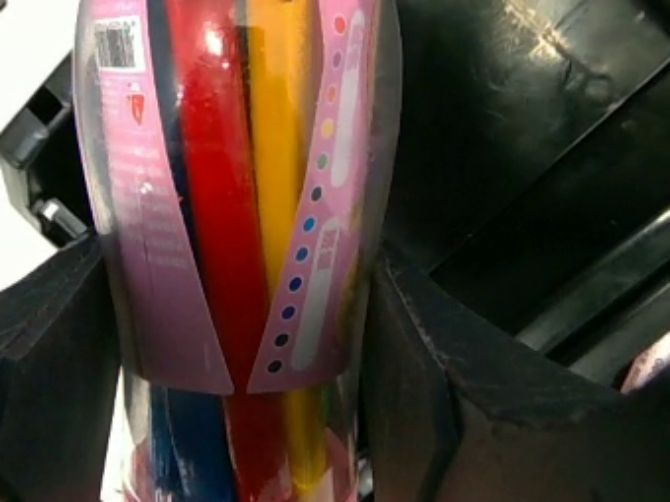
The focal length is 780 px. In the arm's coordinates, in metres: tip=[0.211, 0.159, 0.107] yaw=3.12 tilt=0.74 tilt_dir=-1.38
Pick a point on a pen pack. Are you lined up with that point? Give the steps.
Pen pack: at (235, 154)
Going straight down, the gripper lands at: (242, 247)
Offset right in the image ~ 0.007 m
Offset up in the image ~ 0.024 m
Image right, in the arm's axes = (cos(yaw), sin(yaw)) = (cos(3.12), sin(3.12)) = (-1.000, 0.022)
Image up, in the arm's axes = (-sin(yaw), cos(yaw)) = (-0.022, -1.000)
Move = offset right * image right + offset up * image up = 0.007 * (-1.000, 0.022) + 0.024 * (-0.022, -1.000) = (-0.008, -0.024) m
New position = tip + move = (0.211, 0.159) + (-0.008, -0.024) = (0.203, 0.135) m
Length of the move = sqrt((-0.008)**2 + (-0.024)**2) = 0.025 m
Lined up (within 0.02 m)? 0.025 >= 0.02, so no
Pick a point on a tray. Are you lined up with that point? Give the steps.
Tray: at (531, 36)
Going straight down, the gripper lands at: (242, 247)
Offset right in the image ~ 0.061 m
Offset up in the image ~ 0.040 m
Image right, in the arm's axes = (cos(yaw), sin(yaw)) = (cos(3.12), sin(3.12)) = (-1.000, 0.022)
Image up, in the arm's axes = (-sin(yaw), cos(yaw)) = (-0.022, -1.000)
Move = offset right * image right + offset up * image up = 0.061 * (-1.000, 0.022) + 0.040 * (-0.022, -1.000) = (-0.062, -0.039) m
New position = tip + move = (0.211, 0.159) + (-0.062, -0.039) = (0.149, 0.120) m
Length of the move = sqrt((-0.062)**2 + (-0.039)**2) = 0.073 m
Lined up (within 0.02 m)? 0.073 >= 0.02, so no
